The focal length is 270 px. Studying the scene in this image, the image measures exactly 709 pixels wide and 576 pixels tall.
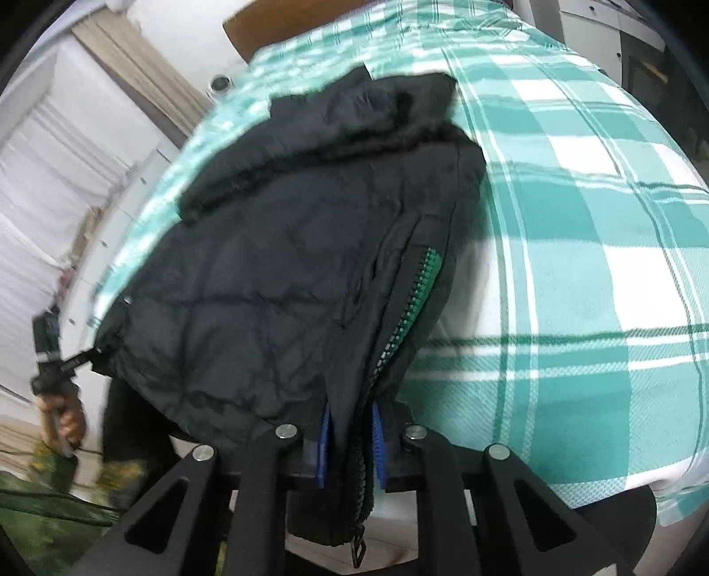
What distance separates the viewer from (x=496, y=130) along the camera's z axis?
0.248 m

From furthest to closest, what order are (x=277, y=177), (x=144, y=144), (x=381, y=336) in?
1. (x=144, y=144)
2. (x=277, y=177)
3. (x=381, y=336)

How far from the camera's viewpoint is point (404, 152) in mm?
240

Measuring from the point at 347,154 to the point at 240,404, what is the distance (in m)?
0.270

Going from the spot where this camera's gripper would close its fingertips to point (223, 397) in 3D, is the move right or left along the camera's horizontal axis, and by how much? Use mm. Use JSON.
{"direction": "left", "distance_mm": 113}

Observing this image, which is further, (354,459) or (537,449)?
(537,449)

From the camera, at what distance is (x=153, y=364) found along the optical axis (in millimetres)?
246

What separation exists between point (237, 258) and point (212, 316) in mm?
68

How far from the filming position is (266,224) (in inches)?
10.90

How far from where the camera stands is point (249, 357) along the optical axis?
21.7 centimetres

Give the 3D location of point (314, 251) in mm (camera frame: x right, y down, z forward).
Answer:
(-31, -47, 233)

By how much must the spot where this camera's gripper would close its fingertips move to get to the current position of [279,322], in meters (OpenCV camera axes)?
(-0.059, -0.022, 0.088)

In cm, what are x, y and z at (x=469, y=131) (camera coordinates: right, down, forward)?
(14.7, -21.3, 26.2)

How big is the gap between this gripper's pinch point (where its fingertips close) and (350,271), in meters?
0.098

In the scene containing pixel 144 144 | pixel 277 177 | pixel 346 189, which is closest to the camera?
pixel 346 189

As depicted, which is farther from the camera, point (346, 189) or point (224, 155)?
point (224, 155)

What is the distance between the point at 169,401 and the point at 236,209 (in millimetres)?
248

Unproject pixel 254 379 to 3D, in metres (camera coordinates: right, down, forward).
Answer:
(-0.079, 0.061, 0.207)

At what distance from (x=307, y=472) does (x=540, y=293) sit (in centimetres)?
18.8

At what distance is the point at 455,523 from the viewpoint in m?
0.042

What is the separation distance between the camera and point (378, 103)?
267 mm

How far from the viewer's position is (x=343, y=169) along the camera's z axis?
0.266 metres

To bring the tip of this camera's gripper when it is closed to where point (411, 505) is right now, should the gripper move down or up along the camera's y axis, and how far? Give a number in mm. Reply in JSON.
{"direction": "down", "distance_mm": 99}

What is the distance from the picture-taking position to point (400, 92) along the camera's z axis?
0.913ft

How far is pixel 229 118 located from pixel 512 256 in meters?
1.039

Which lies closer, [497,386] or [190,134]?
[497,386]

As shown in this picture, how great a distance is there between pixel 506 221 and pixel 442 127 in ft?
0.428
